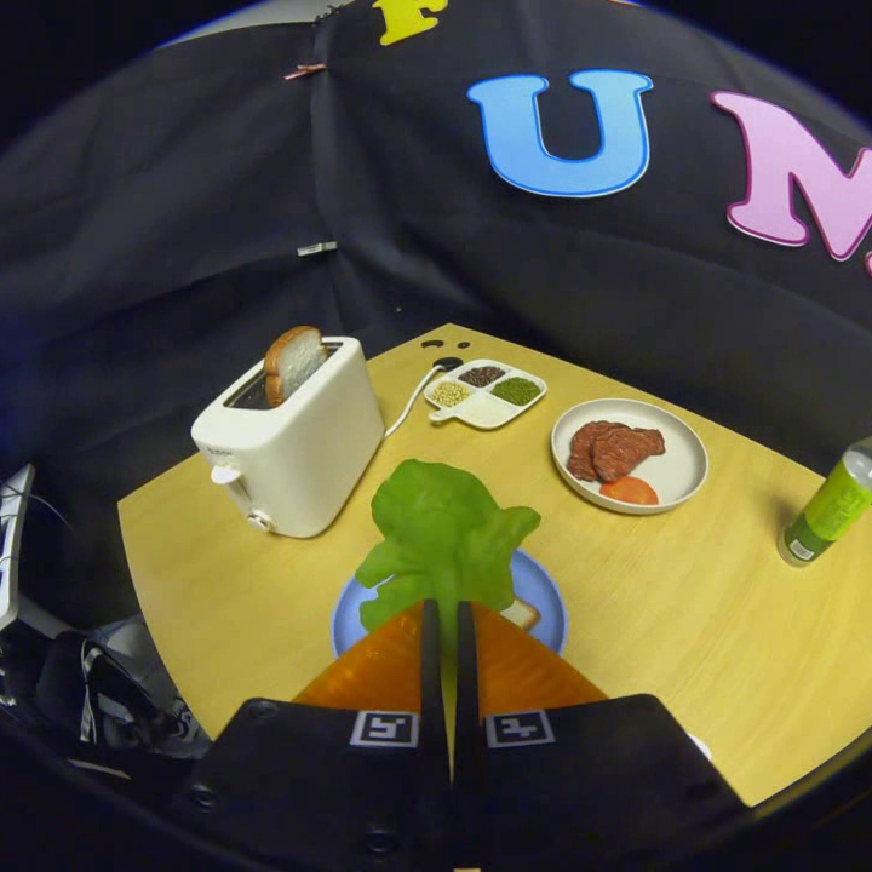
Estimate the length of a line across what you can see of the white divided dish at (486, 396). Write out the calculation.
Physical span ≈ 18.2 cm
Opposite edges: (423, 394), (544, 394)
Span in the image = 544 - 423 = 121 px
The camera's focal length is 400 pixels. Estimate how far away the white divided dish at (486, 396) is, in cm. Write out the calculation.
Distance = focal length * physical span / span in the image = 400 * 18.2 / 121 = 60.2 cm
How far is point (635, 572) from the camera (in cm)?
35.0
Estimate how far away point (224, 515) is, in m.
0.45
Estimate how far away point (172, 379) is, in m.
0.80
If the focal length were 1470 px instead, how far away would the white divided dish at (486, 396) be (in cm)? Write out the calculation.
Distance = focal length * physical span / span in the image = 1470 * 18.2 / 121 = 221.1 cm
